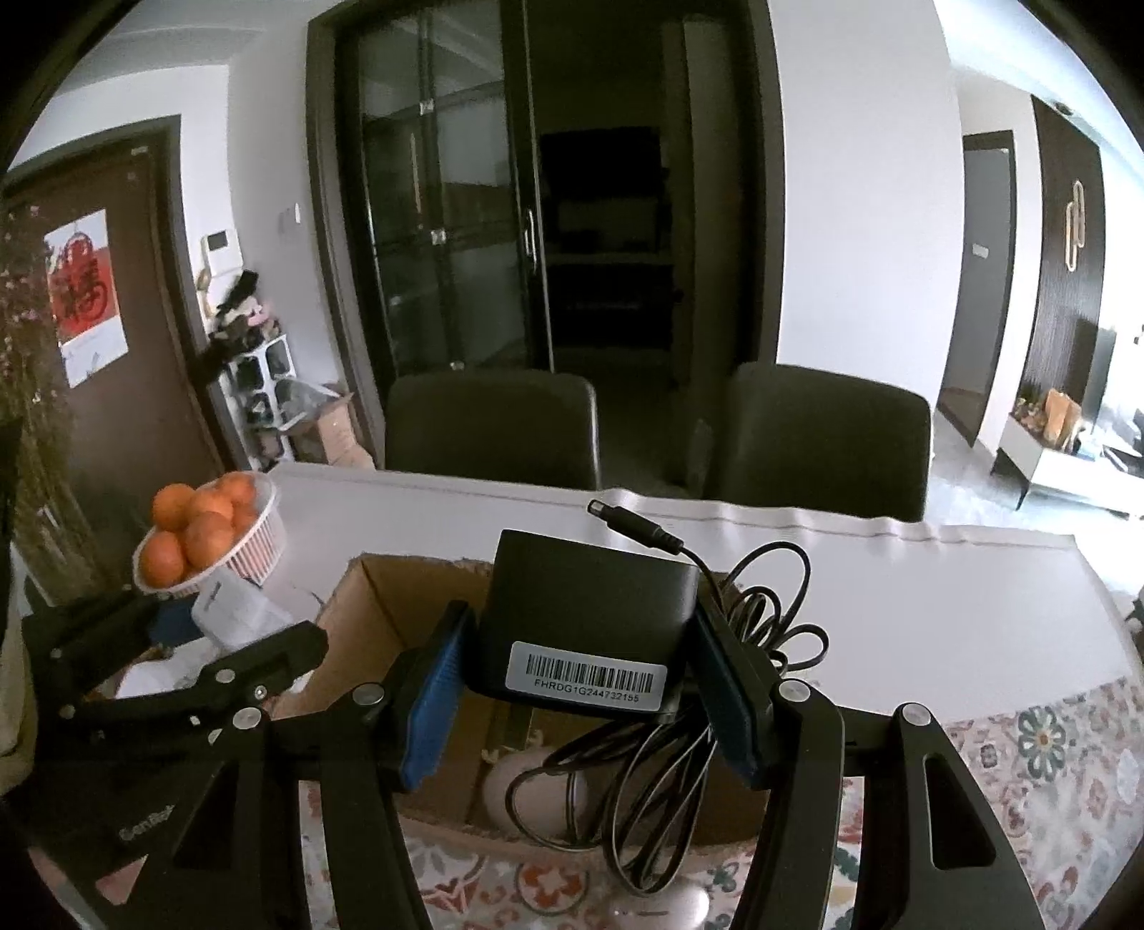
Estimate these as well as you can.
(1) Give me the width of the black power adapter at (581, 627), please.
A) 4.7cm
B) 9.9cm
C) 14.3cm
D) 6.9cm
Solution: A) 4.7cm
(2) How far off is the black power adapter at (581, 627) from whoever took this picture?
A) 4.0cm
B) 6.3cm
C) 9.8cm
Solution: C) 9.8cm
